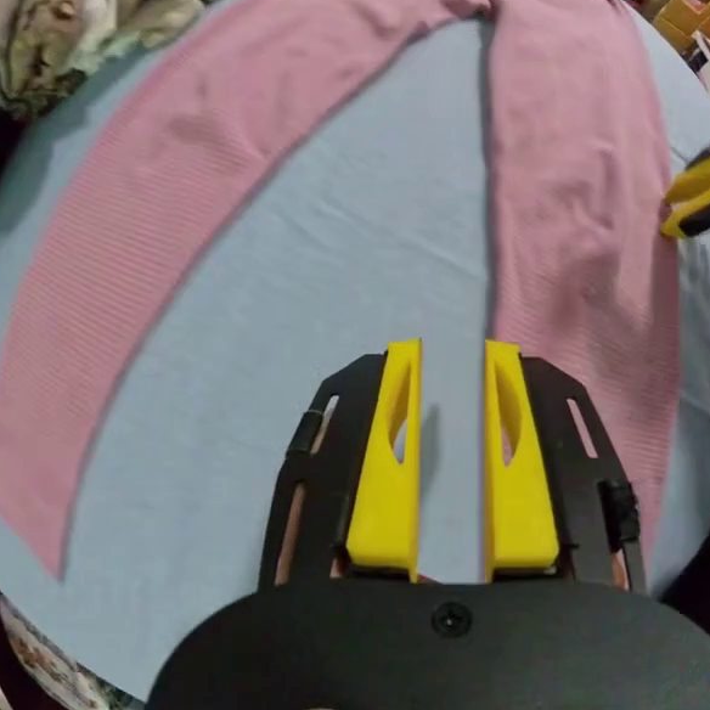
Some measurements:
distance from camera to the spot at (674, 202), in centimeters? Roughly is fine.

21 centimeters, roughly.

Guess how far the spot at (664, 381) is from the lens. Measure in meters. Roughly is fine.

I'd say 0.20 meters.

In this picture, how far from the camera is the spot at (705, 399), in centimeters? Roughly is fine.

Around 20 centimeters.

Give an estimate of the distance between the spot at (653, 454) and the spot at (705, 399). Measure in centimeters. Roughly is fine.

9 centimeters

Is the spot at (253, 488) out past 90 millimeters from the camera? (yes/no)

Yes.

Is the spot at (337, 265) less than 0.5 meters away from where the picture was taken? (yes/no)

Yes.

